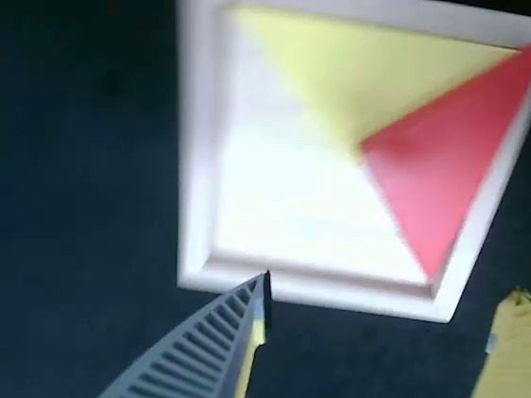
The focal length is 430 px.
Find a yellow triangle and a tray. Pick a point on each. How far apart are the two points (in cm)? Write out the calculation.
Yellow triangle: pixel (378, 76), depth ≈ 15.0 cm
Tray: pixel (194, 189), depth ≈ 17.2 cm
Difference in the image plane ≈ 7.9 cm
Depth difference = 17.2 - 15.0 = 2.2 cm
Straight-line distance = sqrt(difference in the image plane^2 + depth difference^2) = sqrt(7.9^2 + 2.2^2) = 8.2 cm
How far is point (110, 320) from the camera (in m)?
0.210
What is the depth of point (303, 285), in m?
0.191
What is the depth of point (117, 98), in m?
0.158
